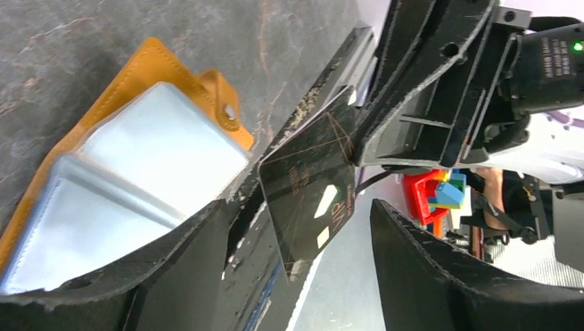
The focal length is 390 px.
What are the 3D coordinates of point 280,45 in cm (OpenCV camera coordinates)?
(-1.2, -12.2, 39.3)

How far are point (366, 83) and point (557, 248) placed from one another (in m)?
0.806

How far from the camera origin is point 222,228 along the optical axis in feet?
0.436

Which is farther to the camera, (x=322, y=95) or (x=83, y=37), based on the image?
(x=322, y=95)

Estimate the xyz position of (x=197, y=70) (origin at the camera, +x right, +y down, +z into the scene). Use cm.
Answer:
(-6.9, -7.0, 28.3)

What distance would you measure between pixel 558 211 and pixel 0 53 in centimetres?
122.2

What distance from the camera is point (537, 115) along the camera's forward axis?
0.356 metres

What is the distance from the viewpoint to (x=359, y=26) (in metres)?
0.636

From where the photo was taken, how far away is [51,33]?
0.192 metres

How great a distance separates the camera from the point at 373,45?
2.268ft

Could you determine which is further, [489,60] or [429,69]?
[489,60]

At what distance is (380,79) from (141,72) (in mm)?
123

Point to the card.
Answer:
(309,182)

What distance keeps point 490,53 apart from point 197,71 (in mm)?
196

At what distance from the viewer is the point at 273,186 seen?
13.5 centimetres

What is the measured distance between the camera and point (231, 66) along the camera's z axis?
32.0cm

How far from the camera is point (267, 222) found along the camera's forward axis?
0.357 m

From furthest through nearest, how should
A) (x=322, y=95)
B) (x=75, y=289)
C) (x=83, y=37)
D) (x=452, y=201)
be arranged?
(x=452, y=201) > (x=322, y=95) > (x=83, y=37) > (x=75, y=289)
